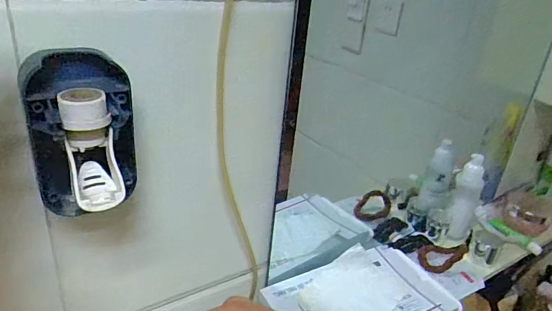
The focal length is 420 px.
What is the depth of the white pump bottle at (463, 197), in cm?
63.2
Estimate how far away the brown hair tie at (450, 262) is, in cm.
58.9
